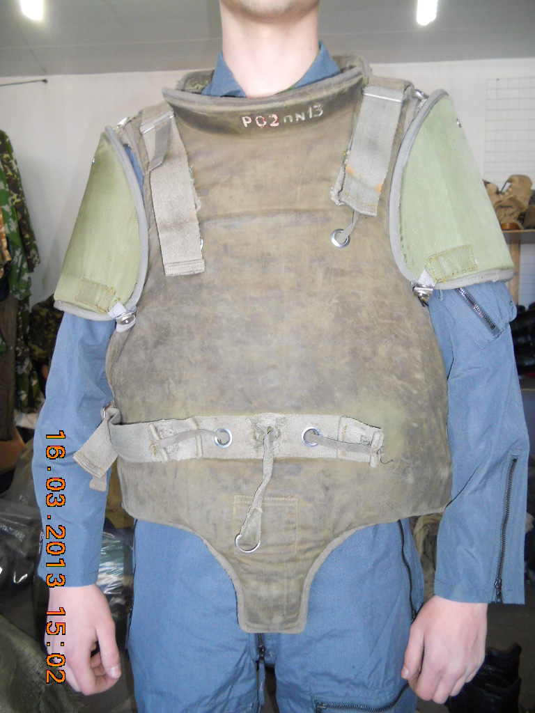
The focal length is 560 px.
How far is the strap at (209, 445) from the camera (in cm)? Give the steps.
Opposite edges: (74, 460), (383, 433)
True size: about 37.0 cm
Apparent size = sqrt((383 - 74)^2 + (460 - 433)^2) = 310 px
Distance = focal length * true size / apparent size = 560 * 37.0 / 310 = 66.8 cm
